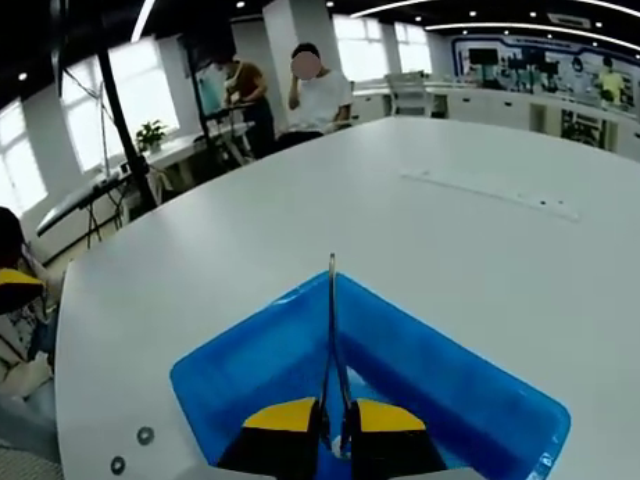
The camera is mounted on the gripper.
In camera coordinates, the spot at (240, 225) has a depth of 41.1cm.
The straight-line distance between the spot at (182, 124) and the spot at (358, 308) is 446.7cm.
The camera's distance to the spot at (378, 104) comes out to 282.7cm.
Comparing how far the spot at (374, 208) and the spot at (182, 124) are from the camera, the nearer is the spot at (374, 208).
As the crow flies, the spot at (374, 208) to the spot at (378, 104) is 287.1cm.
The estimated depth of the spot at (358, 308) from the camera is 17.1cm.
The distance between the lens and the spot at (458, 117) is 224.4cm.
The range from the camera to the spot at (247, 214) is 44.0cm.
